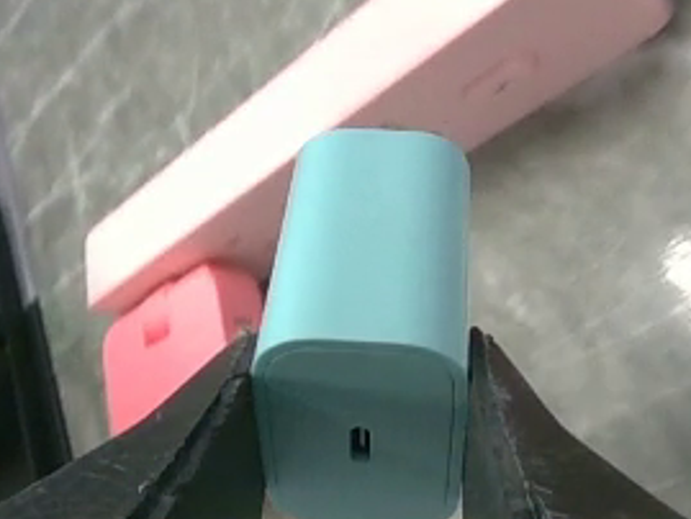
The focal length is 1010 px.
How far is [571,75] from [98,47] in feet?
0.95

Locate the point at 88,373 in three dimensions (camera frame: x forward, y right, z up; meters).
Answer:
(0.416, -0.104, -0.046)

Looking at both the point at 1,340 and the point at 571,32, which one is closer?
the point at 571,32

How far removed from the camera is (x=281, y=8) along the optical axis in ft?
1.16

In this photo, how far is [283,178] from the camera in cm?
26.4

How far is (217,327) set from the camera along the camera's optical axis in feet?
0.95

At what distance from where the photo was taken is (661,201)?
0.721 feet

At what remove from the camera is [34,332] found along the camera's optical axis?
455 mm

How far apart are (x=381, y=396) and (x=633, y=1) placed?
0.13 meters

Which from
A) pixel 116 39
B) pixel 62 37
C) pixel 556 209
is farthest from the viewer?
pixel 62 37

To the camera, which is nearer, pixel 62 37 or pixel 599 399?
pixel 599 399

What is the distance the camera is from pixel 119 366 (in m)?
0.32

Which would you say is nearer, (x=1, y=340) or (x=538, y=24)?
(x=538, y=24)

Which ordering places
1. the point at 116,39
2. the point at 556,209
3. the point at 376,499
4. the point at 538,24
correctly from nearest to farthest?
the point at 376,499 → the point at 538,24 → the point at 556,209 → the point at 116,39

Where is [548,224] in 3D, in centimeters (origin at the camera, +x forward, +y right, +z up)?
(24.4, 4.9, 0.8)

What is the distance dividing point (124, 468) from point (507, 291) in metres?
0.17

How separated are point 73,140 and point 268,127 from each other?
0.761ft

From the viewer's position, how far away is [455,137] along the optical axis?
0.840 ft

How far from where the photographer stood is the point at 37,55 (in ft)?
1.73

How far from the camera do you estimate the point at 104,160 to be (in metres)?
0.44

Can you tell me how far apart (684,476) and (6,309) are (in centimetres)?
34.7

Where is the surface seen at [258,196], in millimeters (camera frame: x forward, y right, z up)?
(272, -23, 17)

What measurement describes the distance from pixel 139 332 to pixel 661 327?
0.545 feet
